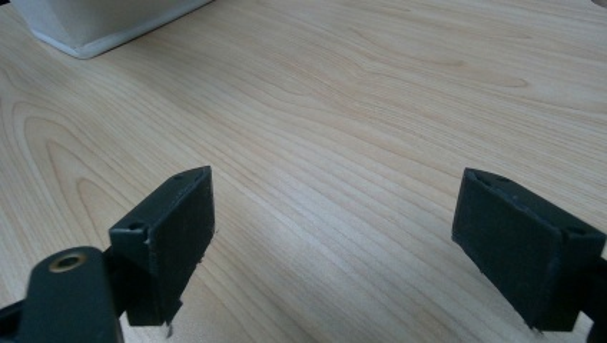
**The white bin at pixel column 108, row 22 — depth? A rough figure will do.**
26 cm

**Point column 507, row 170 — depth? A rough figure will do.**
15 cm

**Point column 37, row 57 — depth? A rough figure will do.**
27 cm

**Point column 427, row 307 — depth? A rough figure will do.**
11 cm

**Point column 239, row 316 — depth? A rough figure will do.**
12 cm

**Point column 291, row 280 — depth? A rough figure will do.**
12 cm

